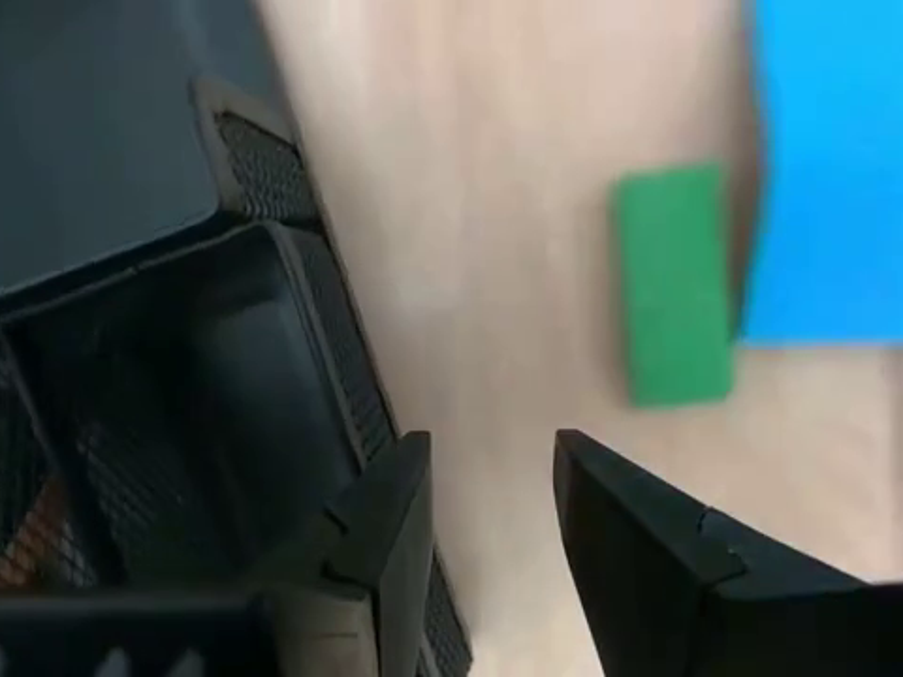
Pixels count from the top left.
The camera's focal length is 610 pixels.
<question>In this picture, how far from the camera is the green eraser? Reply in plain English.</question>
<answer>The distance between the lens and the green eraser is 4.6 inches.</answer>
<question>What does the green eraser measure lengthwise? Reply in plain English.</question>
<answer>A ruler laid along the green eraser would read about 1.8 inches.</answer>
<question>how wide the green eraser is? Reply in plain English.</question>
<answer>Width-wise, the green eraser comes in at 0.8 inches.</answer>
